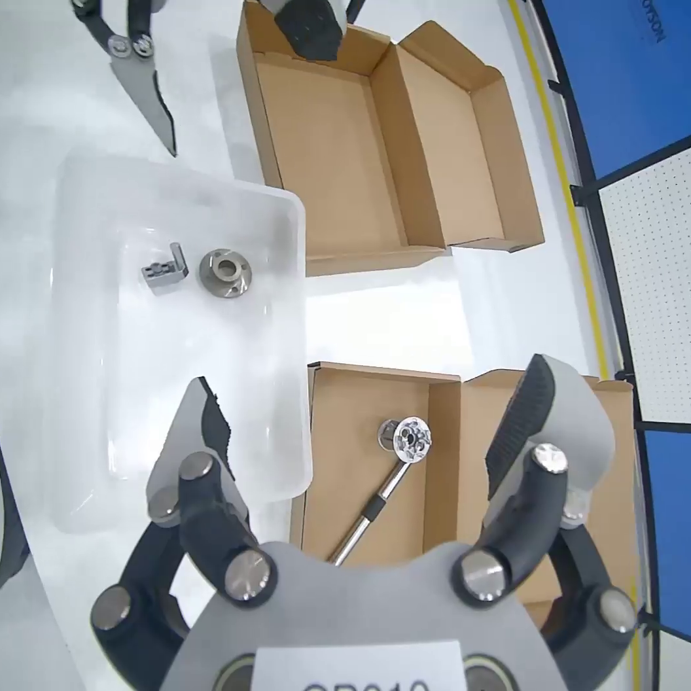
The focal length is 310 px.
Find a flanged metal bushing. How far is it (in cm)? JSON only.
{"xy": [224, 274], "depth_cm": 35.3}
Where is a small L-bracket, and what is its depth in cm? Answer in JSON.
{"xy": [162, 271], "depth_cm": 31.9}
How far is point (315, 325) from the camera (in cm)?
40.7
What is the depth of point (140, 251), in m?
0.323
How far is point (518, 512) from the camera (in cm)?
6.7
